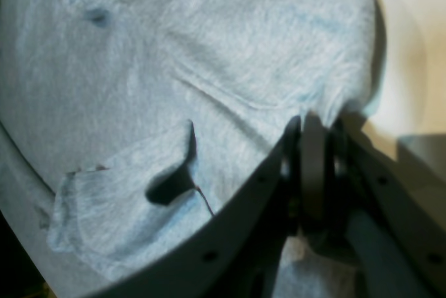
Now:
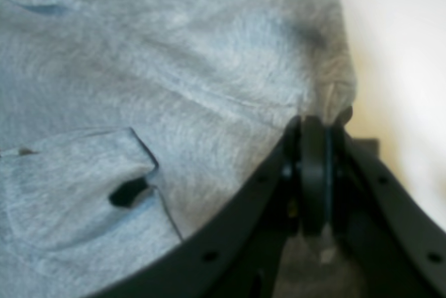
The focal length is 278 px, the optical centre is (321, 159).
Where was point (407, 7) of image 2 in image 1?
out of view
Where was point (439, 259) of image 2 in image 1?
on the gripper
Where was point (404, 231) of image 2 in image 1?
on the gripper
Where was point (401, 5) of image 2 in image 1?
out of view
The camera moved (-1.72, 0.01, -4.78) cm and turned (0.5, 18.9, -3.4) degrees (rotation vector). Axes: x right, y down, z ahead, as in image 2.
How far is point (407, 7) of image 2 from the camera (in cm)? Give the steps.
Same point in image 1: out of view, so can't triangulate
Depth ≈ 12.6 cm
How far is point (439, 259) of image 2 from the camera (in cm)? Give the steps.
Same point in image 1: it moves with the camera, so can't triangulate
Depth ≈ 5.8 cm
